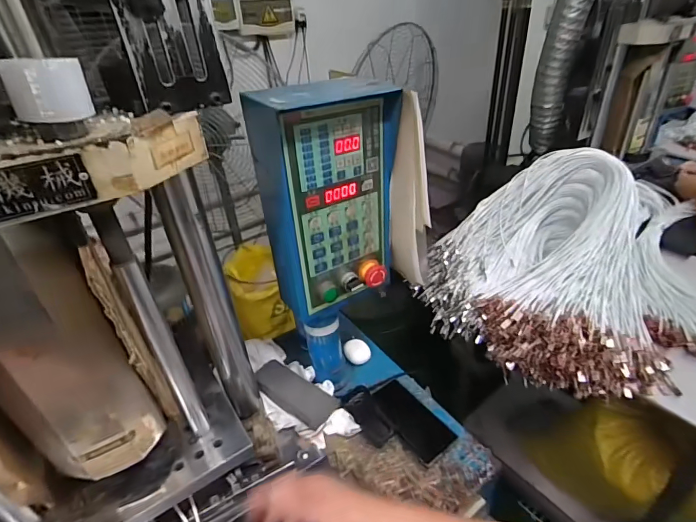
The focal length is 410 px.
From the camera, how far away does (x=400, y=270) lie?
681 mm

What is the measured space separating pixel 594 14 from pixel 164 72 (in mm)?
1276

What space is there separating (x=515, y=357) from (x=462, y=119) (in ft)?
6.310

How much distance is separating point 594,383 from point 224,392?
651 millimetres

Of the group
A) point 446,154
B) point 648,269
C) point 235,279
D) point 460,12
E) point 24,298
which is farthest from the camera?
point 446,154

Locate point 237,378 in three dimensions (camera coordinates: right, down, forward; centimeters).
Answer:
(-16.9, 18.3, 65.6)

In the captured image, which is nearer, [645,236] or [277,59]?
[645,236]

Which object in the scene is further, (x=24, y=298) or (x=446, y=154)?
(x=446, y=154)

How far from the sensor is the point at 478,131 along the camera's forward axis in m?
2.272

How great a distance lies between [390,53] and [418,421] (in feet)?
4.138

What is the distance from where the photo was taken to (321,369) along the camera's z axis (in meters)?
0.740

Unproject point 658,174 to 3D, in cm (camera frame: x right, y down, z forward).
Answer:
(104.2, -29.1, 127.7)

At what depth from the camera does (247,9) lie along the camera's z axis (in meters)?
1.828

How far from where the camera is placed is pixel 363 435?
674 mm

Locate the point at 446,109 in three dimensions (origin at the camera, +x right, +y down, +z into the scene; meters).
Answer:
(0.611, -0.925, 2.459)

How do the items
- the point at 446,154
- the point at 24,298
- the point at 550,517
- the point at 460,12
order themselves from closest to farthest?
the point at 24,298 < the point at 550,517 < the point at 460,12 < the point at 446,154

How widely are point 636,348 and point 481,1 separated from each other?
6.500ft

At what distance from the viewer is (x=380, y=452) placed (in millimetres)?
648

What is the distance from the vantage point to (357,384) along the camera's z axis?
765mm

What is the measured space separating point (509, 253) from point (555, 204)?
0.595ft

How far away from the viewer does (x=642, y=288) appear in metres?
0.861

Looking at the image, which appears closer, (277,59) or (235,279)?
(235,279)

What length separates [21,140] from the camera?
0.350 meters
